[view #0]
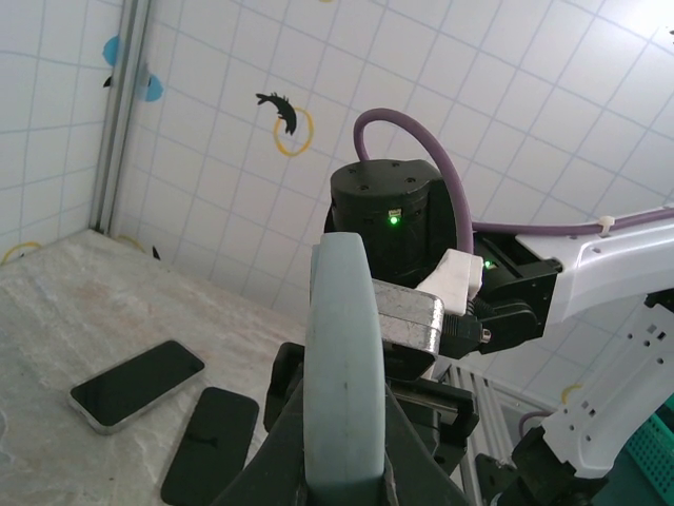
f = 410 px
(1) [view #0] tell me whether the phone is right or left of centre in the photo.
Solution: Left.
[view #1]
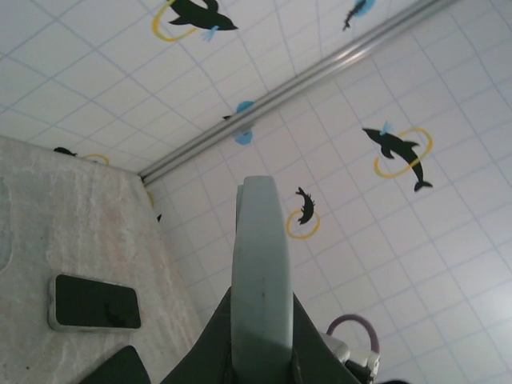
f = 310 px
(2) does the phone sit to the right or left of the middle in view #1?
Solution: Left.
